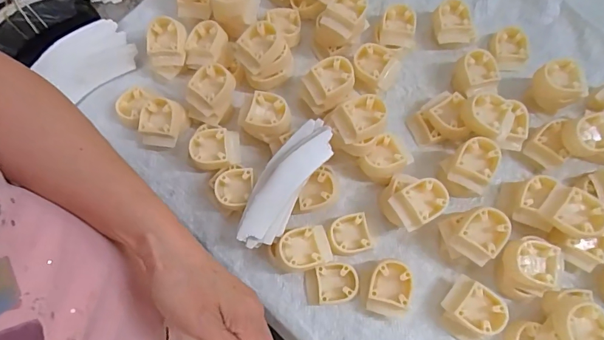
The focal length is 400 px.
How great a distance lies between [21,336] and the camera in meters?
0.186

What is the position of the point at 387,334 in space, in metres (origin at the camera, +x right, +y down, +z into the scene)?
(0.099, 0.190, 0.459)

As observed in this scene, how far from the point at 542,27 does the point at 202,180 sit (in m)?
0.549

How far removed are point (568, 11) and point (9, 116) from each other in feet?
2.327

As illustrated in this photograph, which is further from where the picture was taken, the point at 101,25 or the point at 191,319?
the point at 101,25

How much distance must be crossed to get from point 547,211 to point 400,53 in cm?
27.7

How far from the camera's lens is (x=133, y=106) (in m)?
0.541

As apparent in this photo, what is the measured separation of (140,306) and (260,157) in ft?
0.896

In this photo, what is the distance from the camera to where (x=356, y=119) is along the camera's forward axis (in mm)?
478

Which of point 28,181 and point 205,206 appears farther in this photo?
point 205,206

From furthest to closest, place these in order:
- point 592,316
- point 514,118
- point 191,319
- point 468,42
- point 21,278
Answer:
point 468,42
point 514,118
point 592,316
point 191,319
point 21,278

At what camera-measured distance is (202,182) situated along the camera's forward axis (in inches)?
20.48

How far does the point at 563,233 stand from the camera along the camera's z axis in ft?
1.535

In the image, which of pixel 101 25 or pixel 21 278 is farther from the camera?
pixel 101 25

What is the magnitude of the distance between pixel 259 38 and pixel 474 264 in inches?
15.17

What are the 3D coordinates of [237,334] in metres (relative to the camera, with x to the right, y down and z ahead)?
(-0.042, 0.109, 0.263)

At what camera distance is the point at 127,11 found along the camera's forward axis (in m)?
0.592

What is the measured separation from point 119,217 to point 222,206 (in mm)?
233

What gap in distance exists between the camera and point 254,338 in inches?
10.56

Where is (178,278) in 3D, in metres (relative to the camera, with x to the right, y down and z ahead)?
(-0.078, 0.069, 0.250)

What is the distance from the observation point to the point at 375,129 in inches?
18.18

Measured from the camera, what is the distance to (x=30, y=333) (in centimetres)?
19.1

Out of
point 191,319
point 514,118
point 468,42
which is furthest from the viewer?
point 468,42
